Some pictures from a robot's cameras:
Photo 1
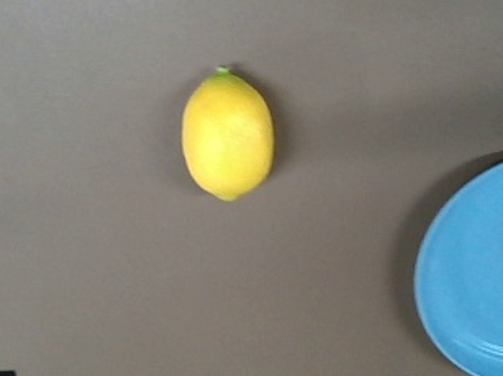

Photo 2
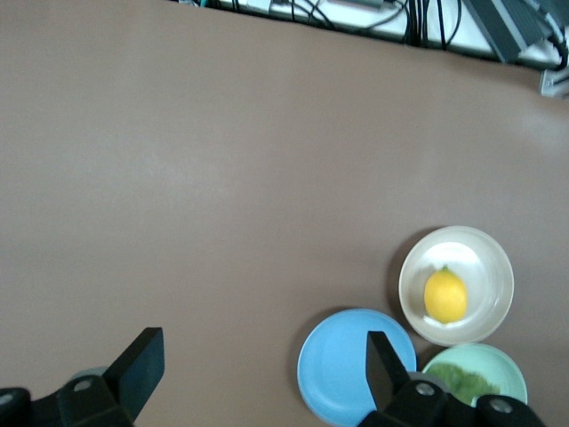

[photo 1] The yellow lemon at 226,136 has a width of 6.3 centimetres.
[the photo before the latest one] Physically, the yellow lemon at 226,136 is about 9.0 centimetres in length.
